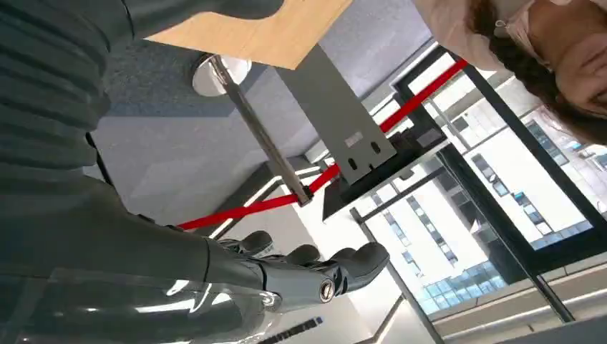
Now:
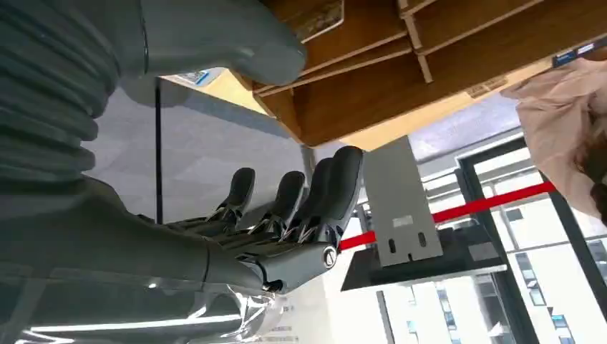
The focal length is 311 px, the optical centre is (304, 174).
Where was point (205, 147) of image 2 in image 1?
[149, 153]
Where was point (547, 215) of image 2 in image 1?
[482, 109]
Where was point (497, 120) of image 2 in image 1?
[412, 34]
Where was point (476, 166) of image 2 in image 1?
[410, 87]
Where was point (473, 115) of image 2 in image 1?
[389, 36]
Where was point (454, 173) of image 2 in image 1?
[393, 98]
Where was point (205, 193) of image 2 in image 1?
[170, 201]
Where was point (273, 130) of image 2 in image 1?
[211, 111]
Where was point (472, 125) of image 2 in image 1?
[393, 47]
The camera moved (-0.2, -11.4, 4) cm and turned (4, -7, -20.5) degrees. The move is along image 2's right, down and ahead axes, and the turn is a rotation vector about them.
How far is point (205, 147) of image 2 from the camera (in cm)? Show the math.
Match in image 1: (149, 153)
Lens distortion: small
Corrected for the turn = (149, 153) rotated by (-4, 7, 20.5) degrees = (206, 131)
Disparity in y = 131 - 147 = -16 px
Pixels from centre = 131 - 174 = -43 px
Depth = (focal length * move down - pixels from centre * move ahead) / disparity = (311 * (-11.4) - (-43) * 4) / (-16) = (-3545.4 - (-172)) / (-16) = -3373.4 / (-16) = 210.8 cm
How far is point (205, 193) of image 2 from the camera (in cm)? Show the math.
Match in image 1: (170, 201)
Lens distortion: small
Corrected for the turn = (170, 201) rotated by (-4, 7, 20.5) degrees = (207, 181)
Disparity in y = 181 - 193 = -12 px
Pixels from centre = 181 - 174 = 7 px
Depth = (focal length * move down - pixels from centre * move ahead) / disparity = (311 * (-11.4) - 7 * 4) / (-12) = (-3545.4 - 28) / (-12) = -3573.4 / (-12) = 297.8 cm
